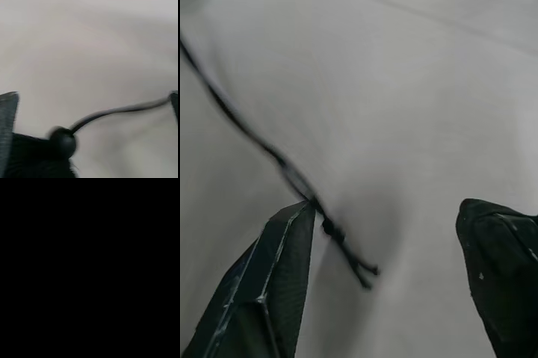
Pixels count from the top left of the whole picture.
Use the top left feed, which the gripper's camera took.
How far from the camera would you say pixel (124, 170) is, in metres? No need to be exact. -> approx. 0.14 m
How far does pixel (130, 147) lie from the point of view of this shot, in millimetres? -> approx. 147 mm
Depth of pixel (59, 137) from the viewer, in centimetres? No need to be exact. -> approx. 13 cm
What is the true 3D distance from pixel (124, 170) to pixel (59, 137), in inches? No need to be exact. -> approx. 2 in
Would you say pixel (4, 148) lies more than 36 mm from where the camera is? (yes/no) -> yes
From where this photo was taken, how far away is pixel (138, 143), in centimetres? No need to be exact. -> approx. 15 cm
